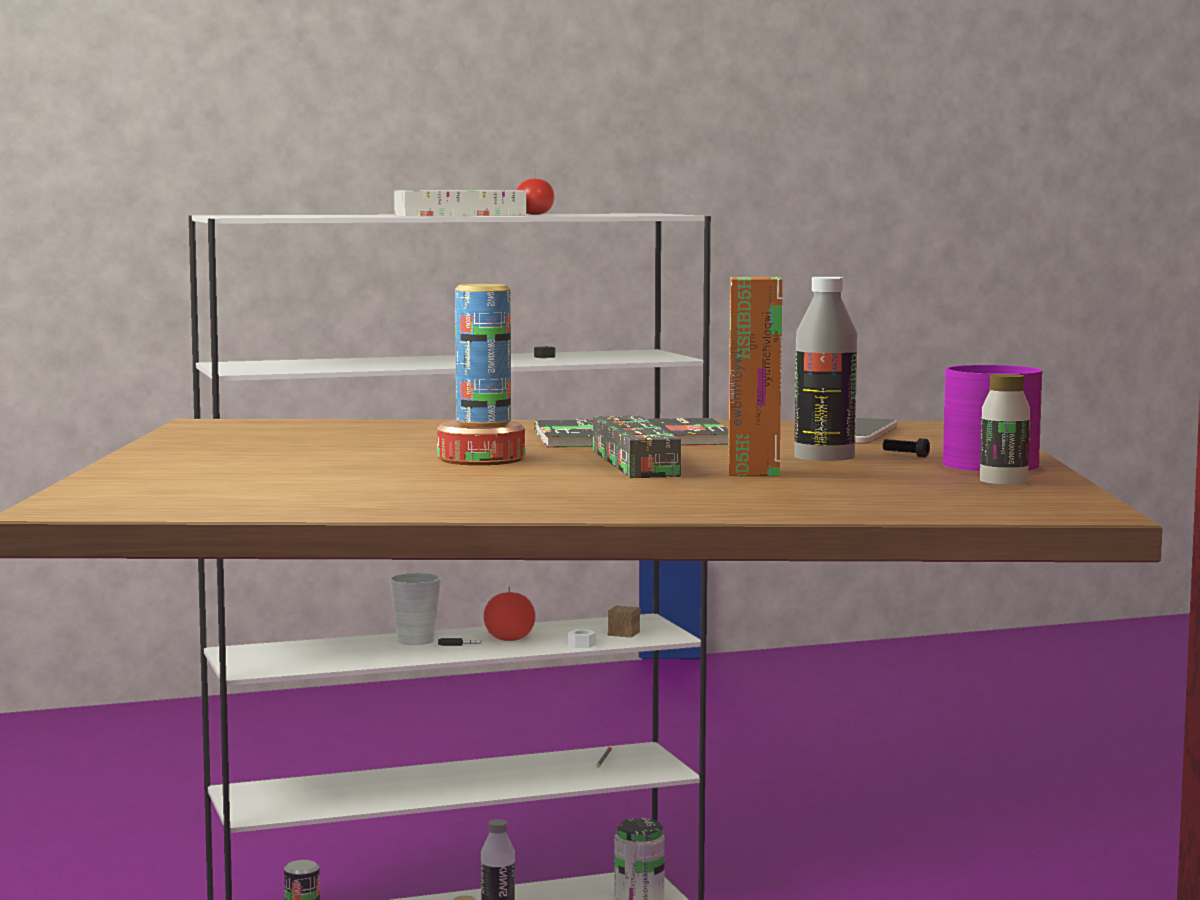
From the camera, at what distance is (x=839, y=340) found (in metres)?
1.855

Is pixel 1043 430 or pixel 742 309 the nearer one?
pixel 742 309

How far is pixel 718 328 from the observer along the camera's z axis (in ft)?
15.571

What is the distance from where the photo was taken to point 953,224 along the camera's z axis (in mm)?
4920

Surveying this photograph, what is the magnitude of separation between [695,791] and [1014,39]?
2233mm

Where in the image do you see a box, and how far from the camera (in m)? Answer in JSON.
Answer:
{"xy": [637, 446], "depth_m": 1.755}

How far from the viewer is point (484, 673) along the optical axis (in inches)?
183.24

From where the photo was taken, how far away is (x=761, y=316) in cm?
175.0

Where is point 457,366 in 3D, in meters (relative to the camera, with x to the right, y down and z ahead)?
(-0.136, -0.080, 1.849)

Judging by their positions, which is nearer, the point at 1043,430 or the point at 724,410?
the point at 724,410

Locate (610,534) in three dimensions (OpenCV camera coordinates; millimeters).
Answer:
(8, 67, 1528)

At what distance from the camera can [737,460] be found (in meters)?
1.769

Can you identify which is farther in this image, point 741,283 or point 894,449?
point 894,449

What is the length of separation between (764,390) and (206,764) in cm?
158.9

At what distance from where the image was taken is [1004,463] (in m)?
1.726

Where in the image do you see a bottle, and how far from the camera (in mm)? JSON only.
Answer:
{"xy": [826, 377], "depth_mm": 1859}

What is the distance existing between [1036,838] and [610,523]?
7.257ft

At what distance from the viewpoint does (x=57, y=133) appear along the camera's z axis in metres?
4.180

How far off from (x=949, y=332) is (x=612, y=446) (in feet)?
10.698
